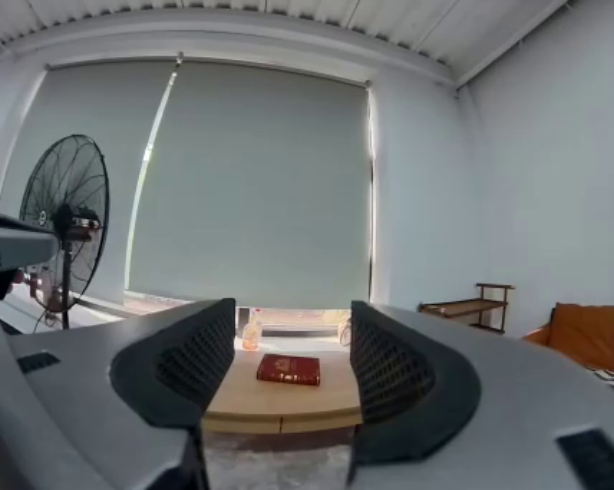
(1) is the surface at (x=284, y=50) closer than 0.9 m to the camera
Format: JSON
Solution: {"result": false}
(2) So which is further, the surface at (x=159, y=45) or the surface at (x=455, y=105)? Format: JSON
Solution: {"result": "surface at (x=455, y=105)"}
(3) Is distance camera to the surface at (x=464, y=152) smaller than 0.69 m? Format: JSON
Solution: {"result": false}
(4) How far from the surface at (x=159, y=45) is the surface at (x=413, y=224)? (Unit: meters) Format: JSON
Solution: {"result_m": 2.56}
